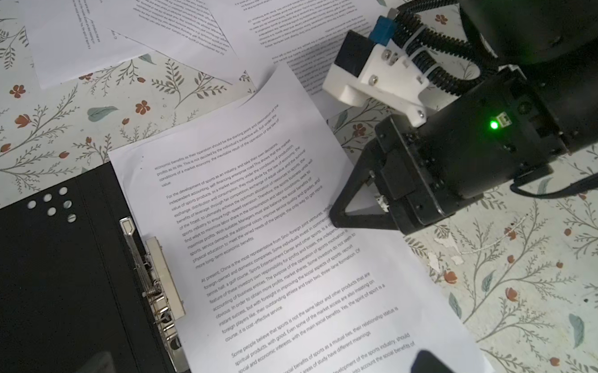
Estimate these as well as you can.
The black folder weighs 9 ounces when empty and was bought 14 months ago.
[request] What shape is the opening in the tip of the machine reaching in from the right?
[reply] The opening is roughly triangular.
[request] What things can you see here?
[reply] Printed papers, black binder, robot arm, floral tablecloth
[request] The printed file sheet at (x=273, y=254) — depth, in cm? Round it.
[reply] 28
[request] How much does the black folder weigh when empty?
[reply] The black folder weighs 9 ounces when empty.
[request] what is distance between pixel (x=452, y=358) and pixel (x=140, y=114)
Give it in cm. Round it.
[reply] 38
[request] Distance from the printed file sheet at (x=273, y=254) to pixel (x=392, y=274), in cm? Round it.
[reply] 11
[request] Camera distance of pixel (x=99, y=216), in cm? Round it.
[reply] 27
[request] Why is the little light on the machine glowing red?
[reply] It's glowing green, not red.
